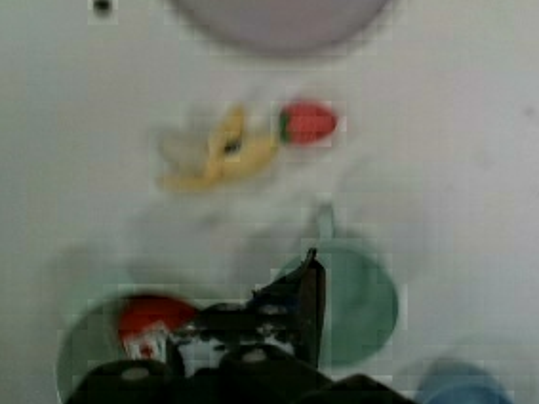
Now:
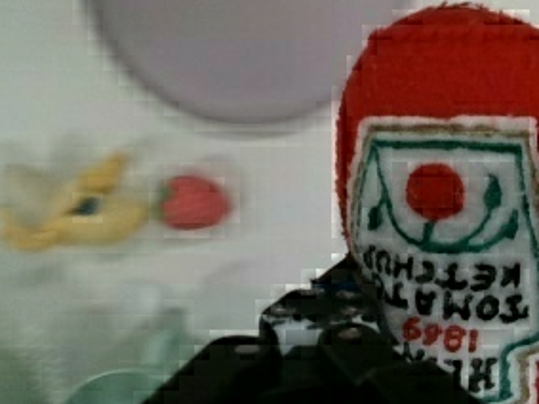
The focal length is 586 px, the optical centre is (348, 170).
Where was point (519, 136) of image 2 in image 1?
out of view
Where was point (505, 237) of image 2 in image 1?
out of view
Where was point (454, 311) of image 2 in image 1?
out of view
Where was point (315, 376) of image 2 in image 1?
on the gripper
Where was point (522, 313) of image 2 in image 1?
out of view
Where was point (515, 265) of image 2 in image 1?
out of view
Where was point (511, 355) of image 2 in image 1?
out of view
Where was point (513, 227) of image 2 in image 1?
out of view
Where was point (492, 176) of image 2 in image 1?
out of view
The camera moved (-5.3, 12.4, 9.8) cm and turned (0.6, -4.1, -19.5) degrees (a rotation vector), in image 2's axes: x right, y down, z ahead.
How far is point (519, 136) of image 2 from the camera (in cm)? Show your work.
Match in image 1: out of view, so can't triangulate
Depth ≈ 14.3 cm
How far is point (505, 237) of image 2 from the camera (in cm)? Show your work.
Match in image 1: out of view, so can't triangulate
Depth ≈ 14.5 cm
